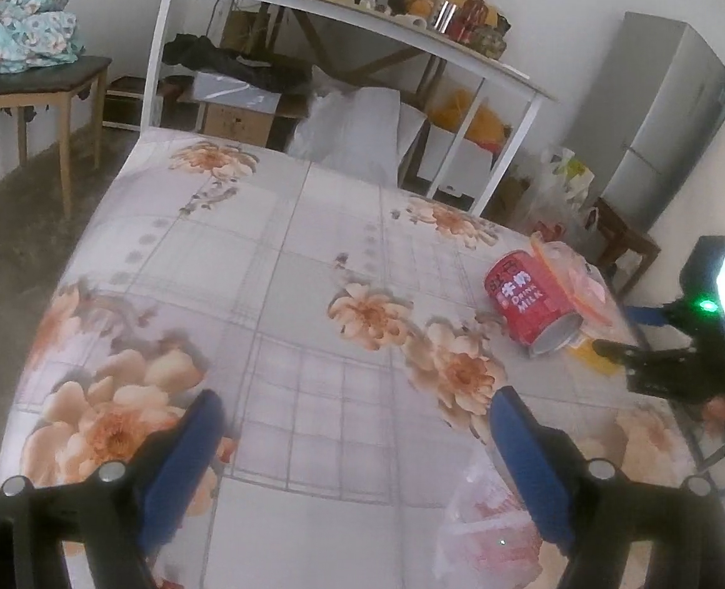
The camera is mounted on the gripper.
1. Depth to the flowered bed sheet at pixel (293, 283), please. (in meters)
approximately 0.296m
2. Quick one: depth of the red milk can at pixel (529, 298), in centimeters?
approximately 33.2cm
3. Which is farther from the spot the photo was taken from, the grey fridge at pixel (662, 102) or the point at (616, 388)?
the grey fridge at pixel (662, 102)
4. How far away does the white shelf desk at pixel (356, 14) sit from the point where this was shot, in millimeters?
approximately 815mm
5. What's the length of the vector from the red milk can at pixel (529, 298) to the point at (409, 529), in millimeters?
approximately 234mm
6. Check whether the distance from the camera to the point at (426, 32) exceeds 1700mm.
nope
